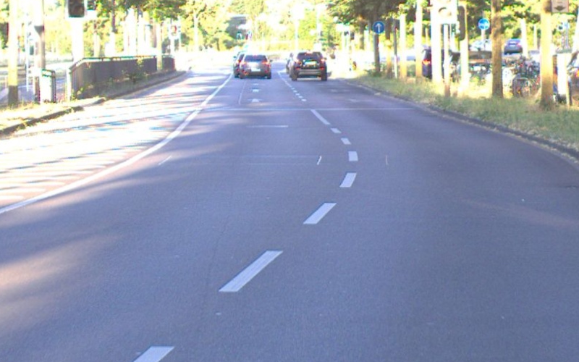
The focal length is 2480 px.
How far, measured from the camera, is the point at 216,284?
607 inches

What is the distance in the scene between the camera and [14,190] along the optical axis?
25.3 meters

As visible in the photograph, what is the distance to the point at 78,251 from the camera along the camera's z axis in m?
17.6

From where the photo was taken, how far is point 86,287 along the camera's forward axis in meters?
15.2

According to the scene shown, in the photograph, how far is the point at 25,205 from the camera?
74.4 ft

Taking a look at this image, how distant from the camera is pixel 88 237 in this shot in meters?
19.0
